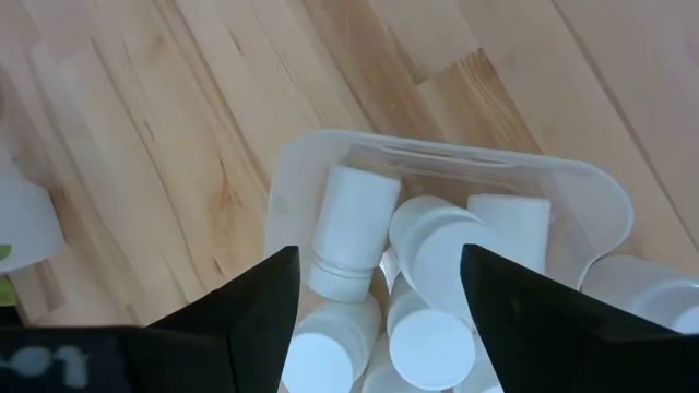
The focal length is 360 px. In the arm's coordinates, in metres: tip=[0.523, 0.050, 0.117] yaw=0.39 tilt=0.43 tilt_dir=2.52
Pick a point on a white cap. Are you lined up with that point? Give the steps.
White cap: at (433, 272)
Where the gripper would land: (398, 247)
Gap right in the image ≈ 0.014 m
Gap up in the image ≈ -0.008 m
Image right, in the arm's axes = (cos(yaw), sin(yaw)) = (cos(0.39), sin(0.39)) = (0.925, 0.380)
Image up, in the arm's axes = (-sin(yaw), cos(yaw)) = (-0.380, 0.925)
Move = gap right × image right + gap up × image up = 0.014 × (0.925, 0.380) + (-0.008) × (-0.380, 0.925) = (0.016, -0.002) m
Goal = tip + move = (0.523, 0.050) + (0.016, -0.002) = (0.539, 0.048) m
Distance to move = √(0.016² + (-0.002)²) = 0.016 m
Lined up (within 0.02 m)? 0.016 < 0.02, so yes
